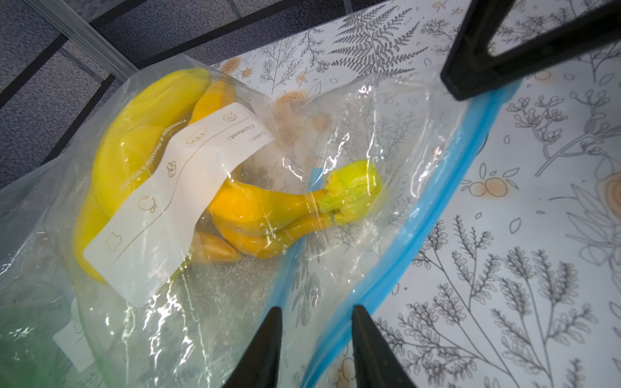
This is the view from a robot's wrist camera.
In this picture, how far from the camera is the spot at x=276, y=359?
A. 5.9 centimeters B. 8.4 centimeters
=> B. 8.4 centimeters
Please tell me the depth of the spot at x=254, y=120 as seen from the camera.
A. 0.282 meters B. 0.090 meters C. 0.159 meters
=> C. 0.159 meters
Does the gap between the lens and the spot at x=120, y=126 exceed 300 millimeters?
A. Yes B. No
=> B. No
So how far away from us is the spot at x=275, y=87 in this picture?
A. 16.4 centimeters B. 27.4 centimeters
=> B. 27.4 centimeters
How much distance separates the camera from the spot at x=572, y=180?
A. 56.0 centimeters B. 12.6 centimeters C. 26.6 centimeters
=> B. 12.6 centimeters
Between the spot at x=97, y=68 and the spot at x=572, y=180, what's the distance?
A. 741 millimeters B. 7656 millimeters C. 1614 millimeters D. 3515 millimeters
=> A. 741 millimeters
